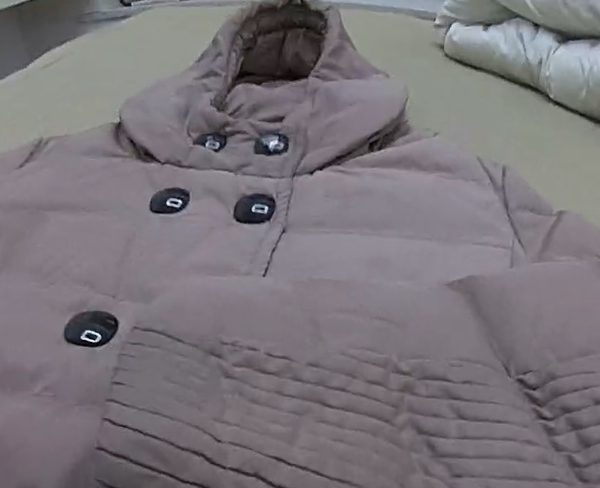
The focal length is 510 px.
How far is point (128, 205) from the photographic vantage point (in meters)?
0.304

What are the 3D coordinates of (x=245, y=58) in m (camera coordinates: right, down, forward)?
(-0.057, -0.211, 0.542)

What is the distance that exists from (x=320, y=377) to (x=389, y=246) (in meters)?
0.130

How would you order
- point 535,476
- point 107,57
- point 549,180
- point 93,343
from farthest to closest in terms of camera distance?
point 107,57, point 549,180, point 93,343, point 535,476

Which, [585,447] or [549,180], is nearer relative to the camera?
[585,447]

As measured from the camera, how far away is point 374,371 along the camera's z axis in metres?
0.153

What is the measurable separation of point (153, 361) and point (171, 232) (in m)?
0.149

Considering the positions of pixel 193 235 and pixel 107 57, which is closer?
pixel 193 235

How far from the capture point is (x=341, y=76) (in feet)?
1.496

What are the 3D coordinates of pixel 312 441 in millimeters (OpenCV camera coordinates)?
(4, 52, 128)

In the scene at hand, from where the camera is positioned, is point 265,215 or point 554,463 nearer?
point 554,463

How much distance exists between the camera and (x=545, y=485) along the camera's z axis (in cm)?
12.1

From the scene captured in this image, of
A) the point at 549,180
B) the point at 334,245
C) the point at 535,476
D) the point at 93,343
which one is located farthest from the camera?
the point at 549,180

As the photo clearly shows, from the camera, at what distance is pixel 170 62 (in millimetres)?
715

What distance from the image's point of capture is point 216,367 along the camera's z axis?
14.2 centimetres

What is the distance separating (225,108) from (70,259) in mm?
231

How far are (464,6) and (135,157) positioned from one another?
0.736 metres

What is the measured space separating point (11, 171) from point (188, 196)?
16.6 cm

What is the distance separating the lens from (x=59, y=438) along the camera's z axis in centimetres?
15.3

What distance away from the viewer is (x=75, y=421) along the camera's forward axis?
0.161 m

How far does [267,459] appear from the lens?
120mm

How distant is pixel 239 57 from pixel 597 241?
1.281 feet

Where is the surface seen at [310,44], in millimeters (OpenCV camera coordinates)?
(14, -224, 534)
